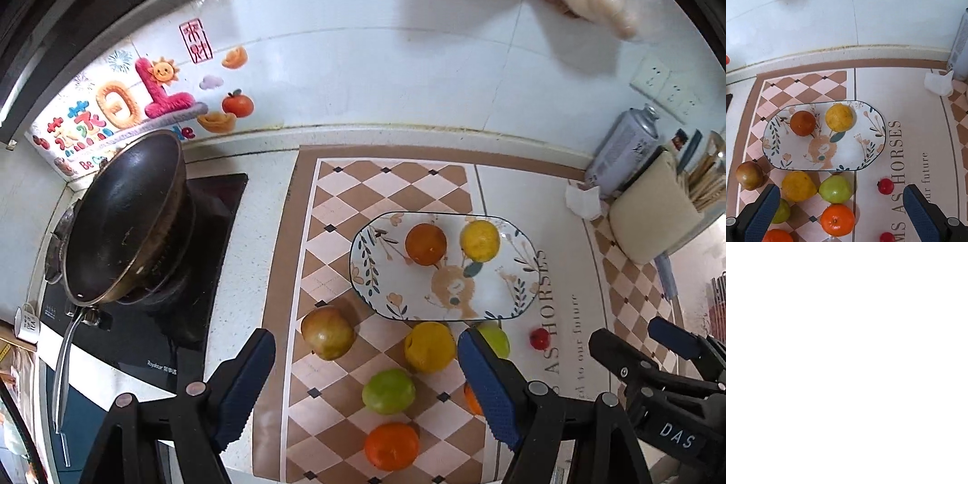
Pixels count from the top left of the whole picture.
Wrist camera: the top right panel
Tell me if the yellow fruit at (839,116) would slide into a 0.04 m opening without touching the sides.
nope

Tell me if the dark orange fruit at (802,123) would slide into a 0.1 m opening without touching the sides.
yep

From the camera, how far is the brownish fruit at (749,176)?
The camera is 0.321 m from the brownish fruit at (749,176).

How far from the yellow fruit at (839,116) is the patterned oval plate at (859,144)?
Around 0.073 m, point to point.

